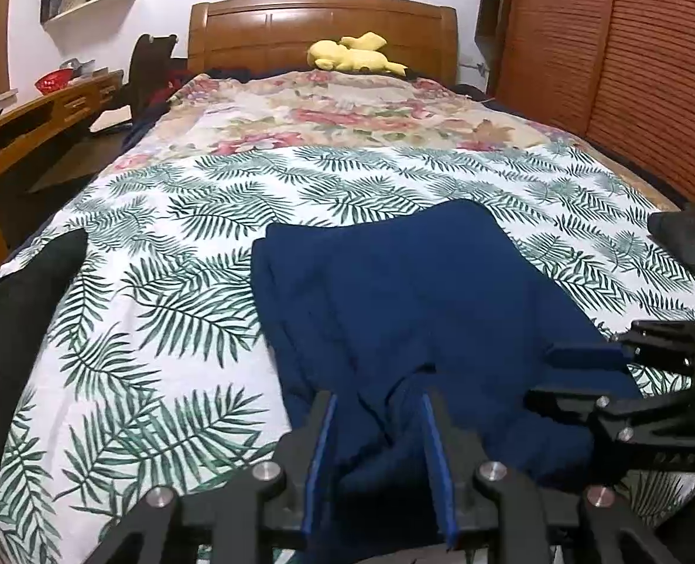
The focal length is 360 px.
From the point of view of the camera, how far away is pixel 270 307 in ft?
0.94

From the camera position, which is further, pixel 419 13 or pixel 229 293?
pixel 419 13

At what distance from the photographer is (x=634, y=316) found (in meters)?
0.33

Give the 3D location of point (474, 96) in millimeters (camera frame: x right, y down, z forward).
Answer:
(609, -946, 1554)

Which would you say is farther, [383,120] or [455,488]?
[383,120]

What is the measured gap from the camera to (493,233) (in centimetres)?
36.3

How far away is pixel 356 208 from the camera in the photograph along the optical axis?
50.0cm

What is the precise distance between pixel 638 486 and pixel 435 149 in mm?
754

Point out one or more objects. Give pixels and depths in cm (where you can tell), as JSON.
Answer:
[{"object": "yellow plush toy", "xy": [354, 54], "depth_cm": 154.7}, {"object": "navy blue garment", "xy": [416, 302], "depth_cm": 26.0}, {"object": "leaf-print bedsheet", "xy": [152, 332], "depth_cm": 28.5}, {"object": "wooden headboard", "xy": [322, 21], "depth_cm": 155.8}, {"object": "slatted wardrobe", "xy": [650, 57]}]

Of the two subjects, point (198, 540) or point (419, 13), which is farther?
point (419, 13)

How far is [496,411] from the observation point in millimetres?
179

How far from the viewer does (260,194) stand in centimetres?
53.4

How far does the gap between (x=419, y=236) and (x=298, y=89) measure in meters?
1.33

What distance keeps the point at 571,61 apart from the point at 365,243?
1.40 m

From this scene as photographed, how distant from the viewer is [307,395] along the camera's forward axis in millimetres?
206

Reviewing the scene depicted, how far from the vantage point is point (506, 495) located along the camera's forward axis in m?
0.06

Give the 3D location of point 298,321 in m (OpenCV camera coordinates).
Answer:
(-0.036, 0.028, 0.257)

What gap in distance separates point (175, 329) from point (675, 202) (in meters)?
1.02
